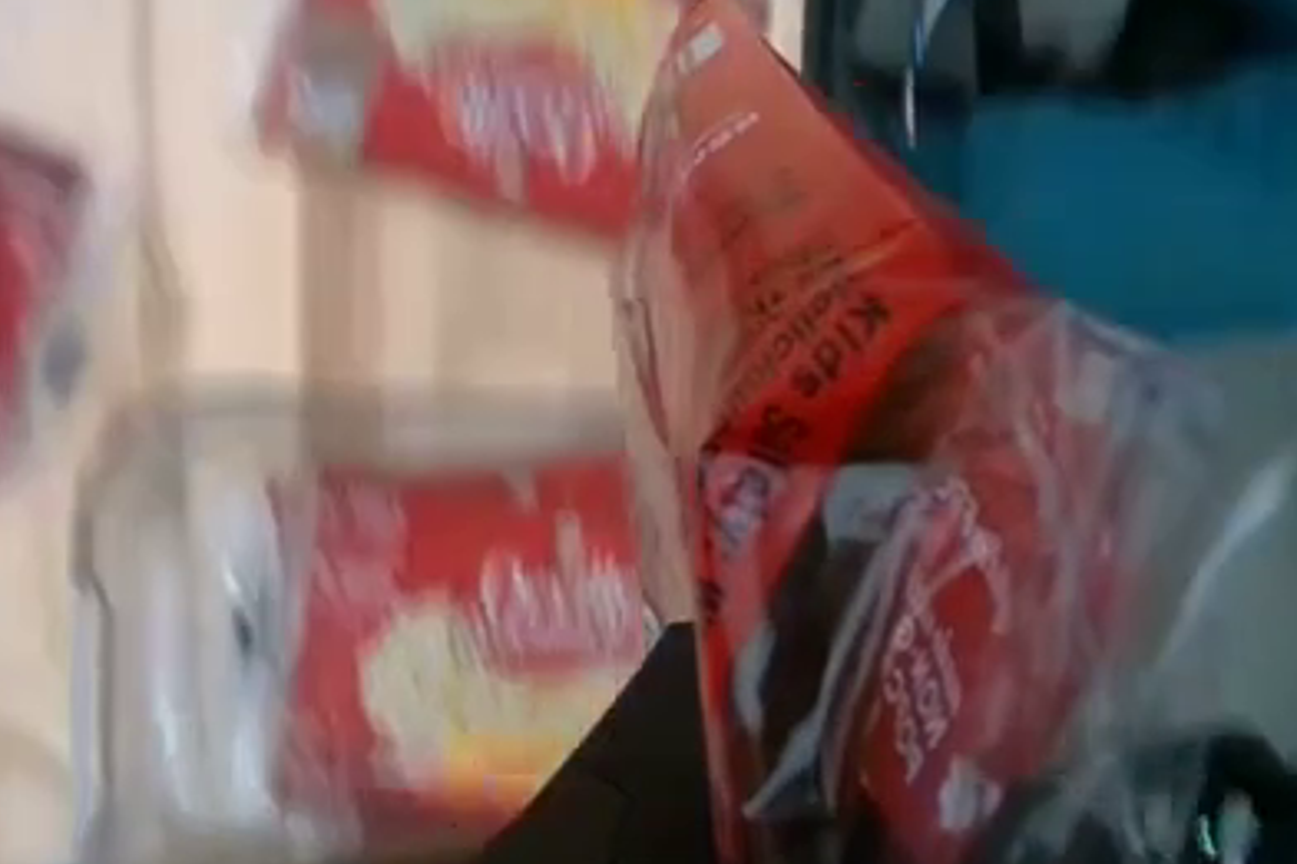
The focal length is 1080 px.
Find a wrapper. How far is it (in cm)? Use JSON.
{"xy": [358, 580], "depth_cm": 33.4}
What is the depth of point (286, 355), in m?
0.352
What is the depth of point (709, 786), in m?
0.068
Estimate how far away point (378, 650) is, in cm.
33.6
